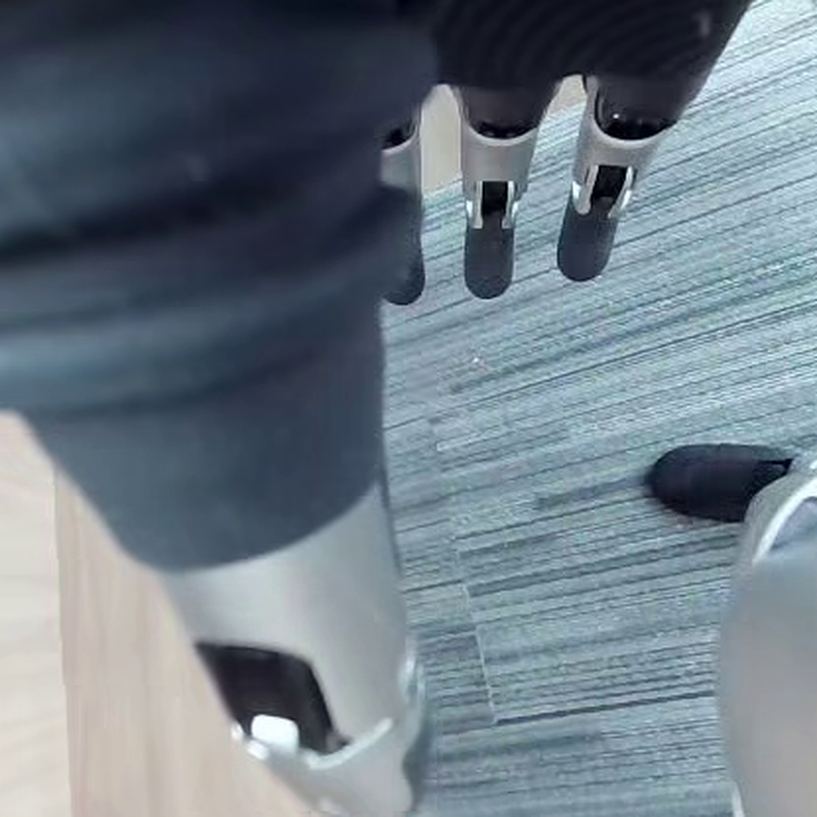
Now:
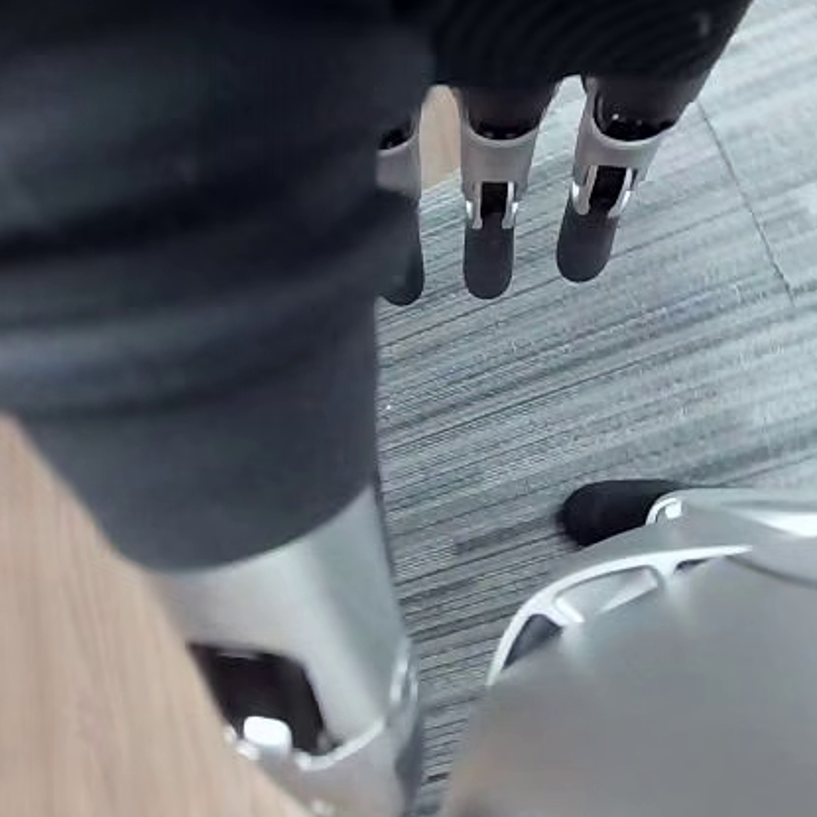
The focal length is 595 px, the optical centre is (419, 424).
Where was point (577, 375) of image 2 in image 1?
[676, 333]
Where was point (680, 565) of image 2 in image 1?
moved
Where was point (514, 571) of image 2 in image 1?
[596, 530]
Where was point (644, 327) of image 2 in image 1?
[754, 284]
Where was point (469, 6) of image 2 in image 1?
on the gripper
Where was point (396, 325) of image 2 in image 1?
hidden
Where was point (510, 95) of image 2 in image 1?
on the gripper
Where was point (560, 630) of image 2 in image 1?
moved
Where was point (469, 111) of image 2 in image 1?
on the gripper
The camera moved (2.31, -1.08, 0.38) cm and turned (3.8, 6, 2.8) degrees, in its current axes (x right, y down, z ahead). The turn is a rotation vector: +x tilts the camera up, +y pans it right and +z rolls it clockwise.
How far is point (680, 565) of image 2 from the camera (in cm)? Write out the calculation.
Same point in image 1: it moved, so can't triangulate
Depth ≈ 18.6 cm
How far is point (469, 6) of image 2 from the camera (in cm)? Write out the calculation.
Same point in image 1: it moves with the camera, so can't triangulate
Depth ≈ 6.3 cm
